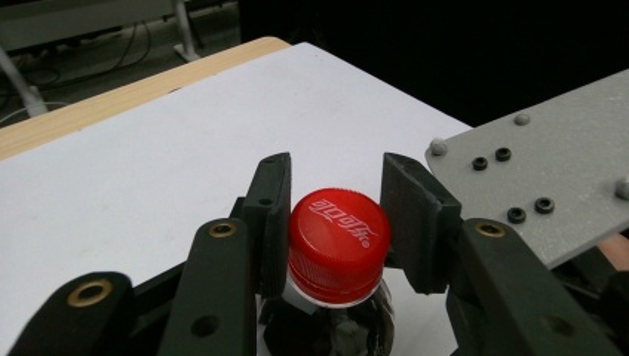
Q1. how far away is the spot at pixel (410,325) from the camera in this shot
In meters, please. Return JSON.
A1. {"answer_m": 0.271}

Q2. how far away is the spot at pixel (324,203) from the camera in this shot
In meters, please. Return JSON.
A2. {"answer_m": 0.100}

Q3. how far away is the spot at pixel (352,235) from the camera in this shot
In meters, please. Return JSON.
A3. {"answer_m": 0.093}

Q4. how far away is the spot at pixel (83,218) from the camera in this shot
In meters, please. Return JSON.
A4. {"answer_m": 0.316}

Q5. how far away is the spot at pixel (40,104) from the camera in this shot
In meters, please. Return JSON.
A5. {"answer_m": 1.348}

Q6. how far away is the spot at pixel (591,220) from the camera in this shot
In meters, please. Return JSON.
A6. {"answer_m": 0.084}

